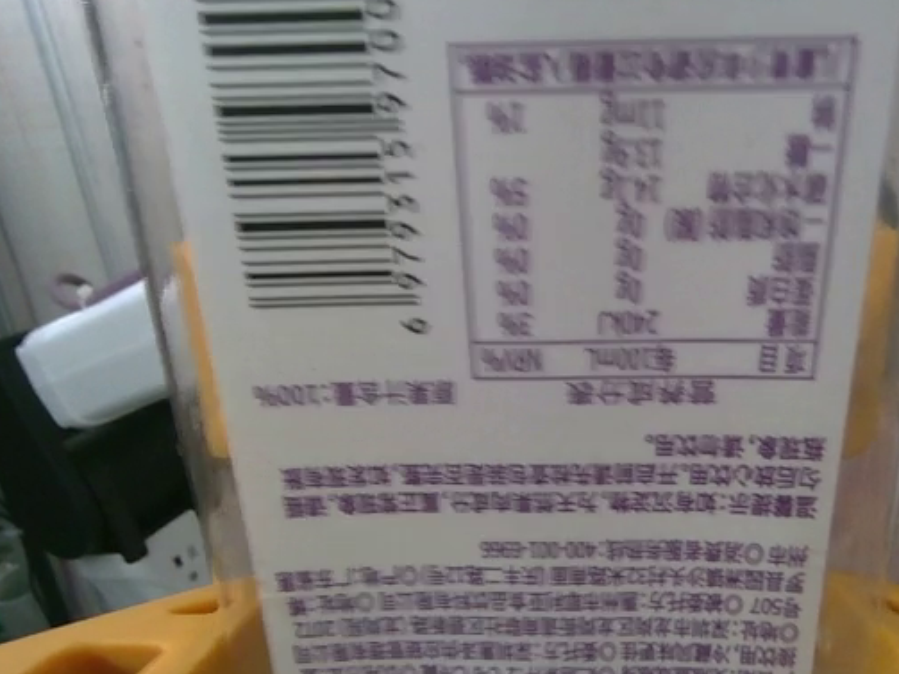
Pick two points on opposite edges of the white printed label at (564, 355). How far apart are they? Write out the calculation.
Physical span ≈ 5.3 cm
Edges: (213, 355), (851, 355)
Apparent span = 851 − 213 = 638 px
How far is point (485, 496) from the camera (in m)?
0.062
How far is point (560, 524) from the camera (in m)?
0.063
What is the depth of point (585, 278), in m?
0.056
